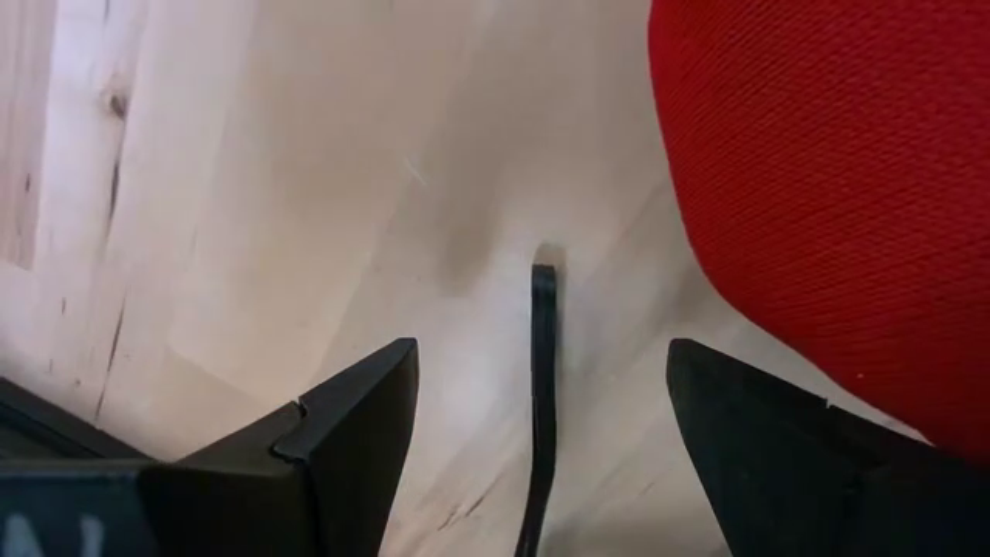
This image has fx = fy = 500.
Prompt: If the thin dark strip at (x=543, y=386) tows the red handle at (x=836, y=170) behind it, which way is the pair heading in the image, right or left?
Response: left

Prompt: Starting your eye at the red handle at (x=836, y=170) in the image and moving it to the thin dark strip at (x=543, y=386), does your gaze move left or right?
Response: left

